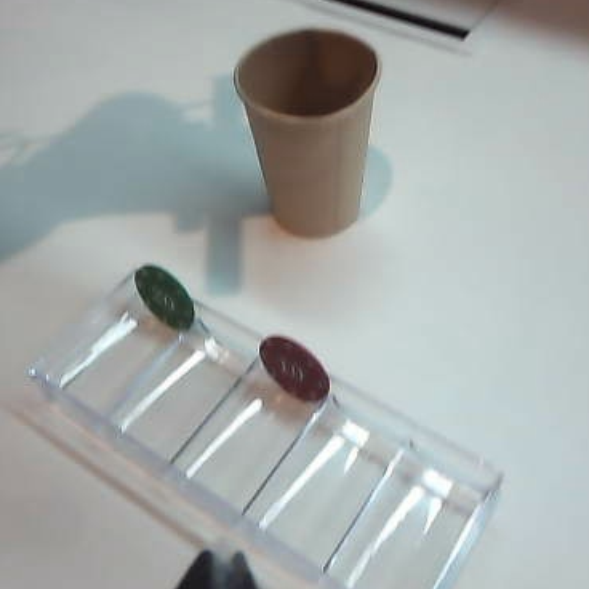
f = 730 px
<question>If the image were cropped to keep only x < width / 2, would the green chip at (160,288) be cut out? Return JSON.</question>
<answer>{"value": "no"}</answer>
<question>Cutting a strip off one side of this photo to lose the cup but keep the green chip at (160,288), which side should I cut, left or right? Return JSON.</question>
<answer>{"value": "right"}</answer>
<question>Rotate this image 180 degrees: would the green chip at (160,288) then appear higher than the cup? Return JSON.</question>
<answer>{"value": "yes"}</answer>
